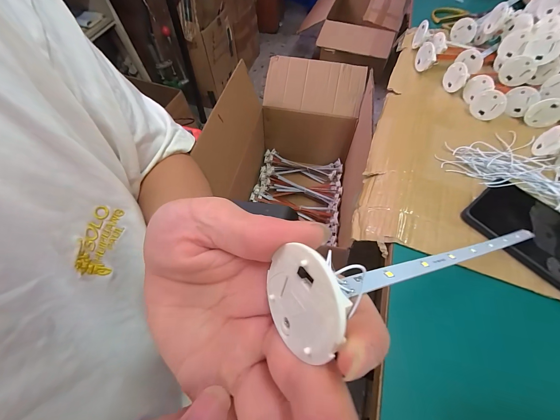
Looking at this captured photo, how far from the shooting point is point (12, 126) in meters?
0.137

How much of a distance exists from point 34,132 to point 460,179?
393 millimetres

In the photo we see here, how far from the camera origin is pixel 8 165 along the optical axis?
0.449ft

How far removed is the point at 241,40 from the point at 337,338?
179.2 cm

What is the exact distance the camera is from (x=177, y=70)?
1209 mm

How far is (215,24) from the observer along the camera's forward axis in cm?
122.8

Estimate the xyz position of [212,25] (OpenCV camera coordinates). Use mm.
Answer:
(-331, -907, 1216)

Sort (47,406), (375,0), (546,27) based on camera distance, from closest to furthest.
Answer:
(47,406) → (546,27) → (375,0)

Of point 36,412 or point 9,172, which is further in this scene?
point 36,412

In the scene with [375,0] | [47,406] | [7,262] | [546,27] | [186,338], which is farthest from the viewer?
[375,0]

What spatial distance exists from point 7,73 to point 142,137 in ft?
0.347

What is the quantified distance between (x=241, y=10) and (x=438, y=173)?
1497mm

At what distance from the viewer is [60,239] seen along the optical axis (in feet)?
0.521

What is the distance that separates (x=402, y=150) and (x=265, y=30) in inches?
93.40

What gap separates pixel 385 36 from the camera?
138.1 cm

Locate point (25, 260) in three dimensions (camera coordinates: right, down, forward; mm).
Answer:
(-150, 30, 147)

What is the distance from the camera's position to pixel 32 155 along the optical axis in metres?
0.146

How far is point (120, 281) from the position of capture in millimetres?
203

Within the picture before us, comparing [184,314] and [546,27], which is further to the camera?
[546,27]

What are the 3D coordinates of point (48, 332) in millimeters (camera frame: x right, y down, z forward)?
(-158, 84, 170)

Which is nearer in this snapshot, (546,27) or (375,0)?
(546,27)

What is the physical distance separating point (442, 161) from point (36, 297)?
16.01 inches

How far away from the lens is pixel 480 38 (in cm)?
41.5
